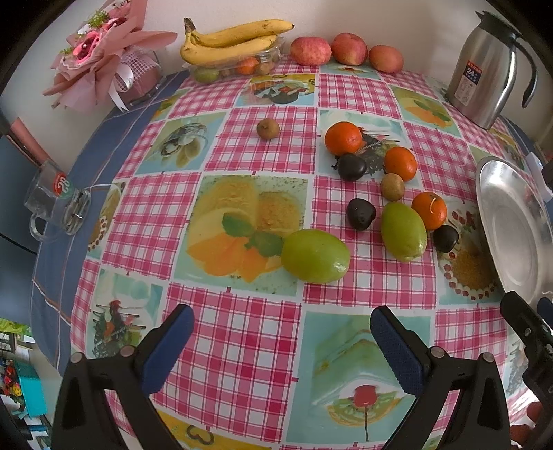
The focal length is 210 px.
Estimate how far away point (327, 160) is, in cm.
20.9
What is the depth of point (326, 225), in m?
0.183
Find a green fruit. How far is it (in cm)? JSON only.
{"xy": [315, 257], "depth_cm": 14.2}
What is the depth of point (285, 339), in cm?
15.1
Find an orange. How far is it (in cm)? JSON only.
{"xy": [429, 205], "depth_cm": 14.7}
